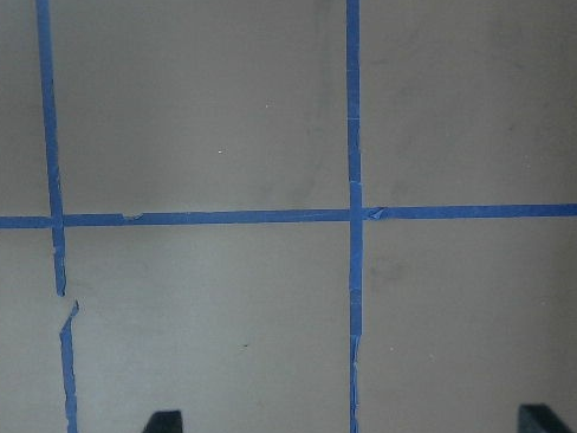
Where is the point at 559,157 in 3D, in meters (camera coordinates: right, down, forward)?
(0.218, -0.047, 0.436)

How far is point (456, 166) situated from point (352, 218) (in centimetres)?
9.4

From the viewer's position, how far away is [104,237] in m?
0.462

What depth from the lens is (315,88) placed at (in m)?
0.438

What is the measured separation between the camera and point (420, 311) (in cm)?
45.7

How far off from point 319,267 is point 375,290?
1.98 inches

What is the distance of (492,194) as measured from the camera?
17.40 inches

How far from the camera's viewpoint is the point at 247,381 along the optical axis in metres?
0.472

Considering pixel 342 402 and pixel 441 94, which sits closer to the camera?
pixel 441 94

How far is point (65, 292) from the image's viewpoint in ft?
1.540

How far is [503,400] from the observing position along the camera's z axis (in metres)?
0.464

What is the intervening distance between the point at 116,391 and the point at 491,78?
1.332ft

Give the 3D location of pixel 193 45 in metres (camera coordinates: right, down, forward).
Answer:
(-0.075, -0.135, 0.438)

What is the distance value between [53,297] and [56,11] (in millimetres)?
233

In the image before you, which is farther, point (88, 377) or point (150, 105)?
point (88, 377)

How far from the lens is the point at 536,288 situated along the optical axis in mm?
450

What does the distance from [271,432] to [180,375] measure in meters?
0.093

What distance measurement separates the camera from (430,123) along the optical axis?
43.7 cm

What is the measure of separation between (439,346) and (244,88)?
0.268m

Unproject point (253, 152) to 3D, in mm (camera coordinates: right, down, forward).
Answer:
(-28, -52, 447)
